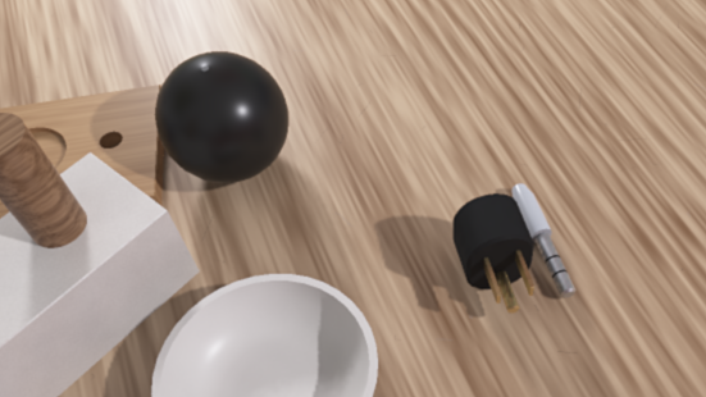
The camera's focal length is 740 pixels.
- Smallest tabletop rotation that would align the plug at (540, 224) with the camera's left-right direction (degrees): 77°
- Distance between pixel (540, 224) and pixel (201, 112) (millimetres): 145 millimeters
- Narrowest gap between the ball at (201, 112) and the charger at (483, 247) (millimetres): 86 millimeters
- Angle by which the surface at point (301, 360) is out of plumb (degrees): 90°
